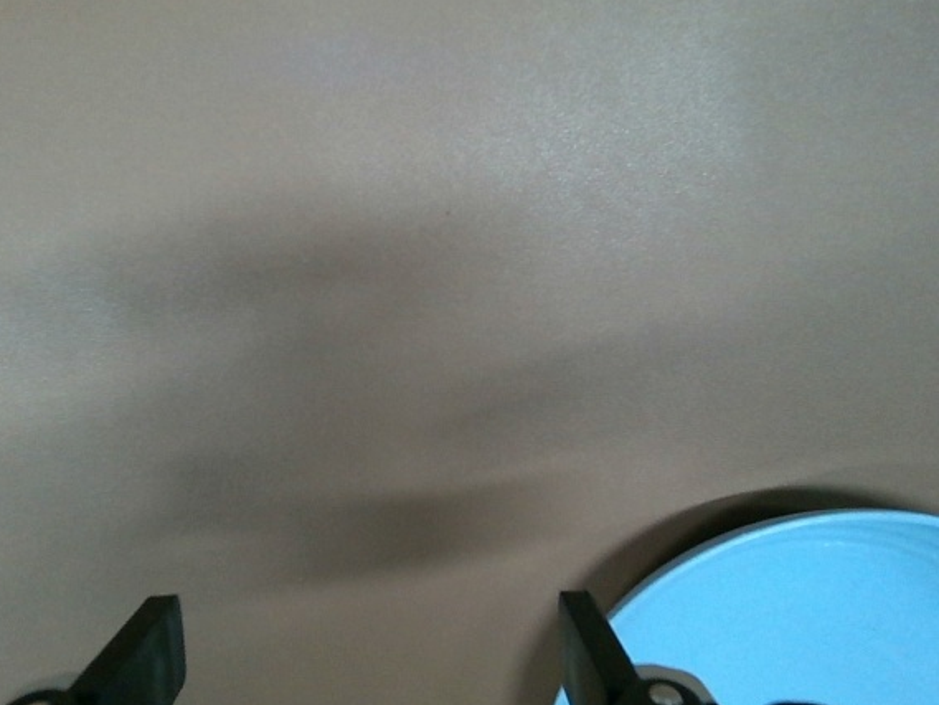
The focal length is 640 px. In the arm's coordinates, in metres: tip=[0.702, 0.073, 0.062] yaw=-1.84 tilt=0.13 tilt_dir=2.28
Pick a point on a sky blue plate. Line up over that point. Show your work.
Sky blue plate: at (812, 606)
Spot straight below the gripper: (396, 494)
Gap right in the picture ≈ 0.149 m
Gap up in the picture ≈ -0.041 m
Picture right, in the arm's axes = (cos(yaw), sin(yaw)) = (cos(-1.84), sin(-1.84)) = (-0.266, -0.964)
Picture up, in the arm's axes = (-sin(yaw), cos(yaw)) = (0.964, -0.266)
Move = gap right × picture right + gap up × picture up = 0.149 × (-0.266, -0.964) + (-0.041) × (0.964, -0.266) = (-0.079, -0.133) m
Goal = tip + move = (0.702, 0.073) + (-0.079, -0.133) = (0.623, -0.060) m
Length of the move = √((-0.079)² + (-0.133)²) = 0.155 m
Lined up before moving (within 0.02 m)? 0.155 ≥ 0.02, so no
